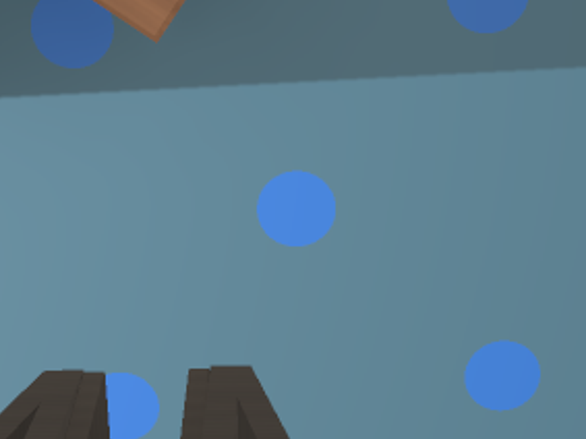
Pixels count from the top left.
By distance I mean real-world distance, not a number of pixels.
[INFO] dist pixel column 404, row 96 to pixel column 121, row 88: 0.057 metres
[INFO] depth reading for pixel column 402, row 106: 0.253 metres
[INFO] distance camera to pixel column 402, row 40: 0.249 metres
[INFO] pixel column 189, row 170 z-depth: 0.256 metres
[INFO] distance camera to pixel column 121, row 88: 0.251 metres
[INFO] pixel column 425, row 261 depth: 0.263 metres
